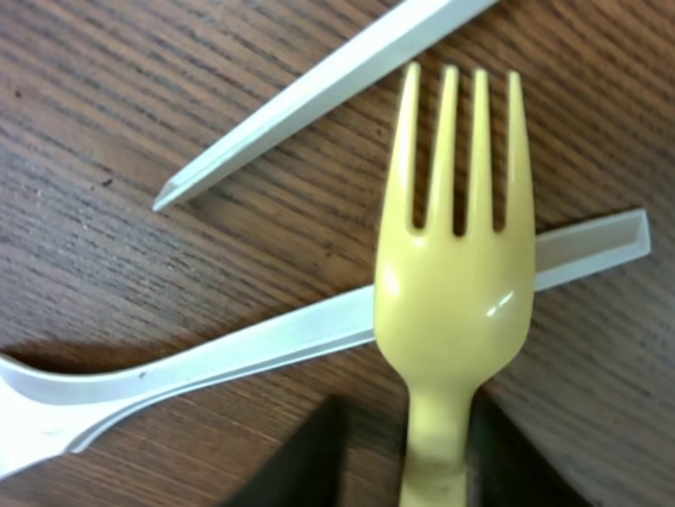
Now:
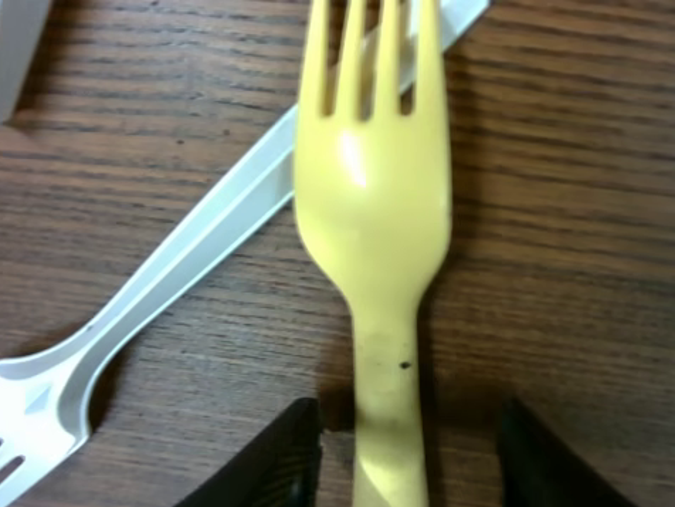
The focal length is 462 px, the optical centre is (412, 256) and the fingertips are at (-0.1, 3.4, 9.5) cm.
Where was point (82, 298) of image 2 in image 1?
[135, 334]
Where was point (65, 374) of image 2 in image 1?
[103, 411]
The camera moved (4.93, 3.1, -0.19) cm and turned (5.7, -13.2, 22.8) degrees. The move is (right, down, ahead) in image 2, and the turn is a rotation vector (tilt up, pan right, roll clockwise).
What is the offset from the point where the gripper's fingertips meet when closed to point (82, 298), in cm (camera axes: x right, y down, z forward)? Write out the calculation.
In image 1: (135, 334)
Lens distortion: small
With the camera's turn undone = (135, 334) rotated by (-5.7, 13.2, -22.8) degrees = (311, 448)
Shift in x = 311 - 82 = 229 px
Pixels from centre = 311 - 412 = -101 px
Depth = (focal length * move right - pixels from centre * move ahead) / shift = (462 * 4.93 - (-101) * (-0.19)) / 229 = (2277.66 - 19.19) / 229 = 2258.47 / 229 = 9.9 cm
Right of the camera = (x - centre x) * depth / focal length = (82 - 412) * 9.9 / 462 = -7.1 cm
Down from the camera = (y - centre y) * depth / focal length = (298 - 256) * 9.9 / 462 = 0.9 cm
From the fingertips = (right, down, depth) - fingertips = (-7.1, 0.9, 9.9) - (-0.1, 3.4, 9.5) = (-7.0, -2.5, 0.4) cm
Between the fingers? no
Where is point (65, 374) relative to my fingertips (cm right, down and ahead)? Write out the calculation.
In image 1: (103, 411)
Lens distortion: small
With the camera's turn undone = (103, 411) rotated by (-5.7, 13.2, -22.8) degrees = (310, 528)
Shift in x = 310 - 65 = 245 px
Pixels from centre = 310 - 412 = -102 px
Depth = (focal length * move right - pixels from centre * move ahead) / shift = (462 * 4.93 - (-102) * (-0.19)) / 245 = (2277.66 - 19.38) / 245 = 2258.28 / 245 = 9.2 cm
Right of the camera = (x - centre x) * depth / focal length = (65 - 412) * 9.2 / 462 = -6.9 cm
Down from the camera = (y - centre y) * depth / focal length = (374 - 256) * 9.2 / 462 = 2.3 cm
From the fingertips = (right, down, depth) - fingertips = (-6.9, 2.3, 9.2) - (-0.1, 3.4, 9.5) = (-6.8, -1.1, -0.3) cm
Between the fingers? no
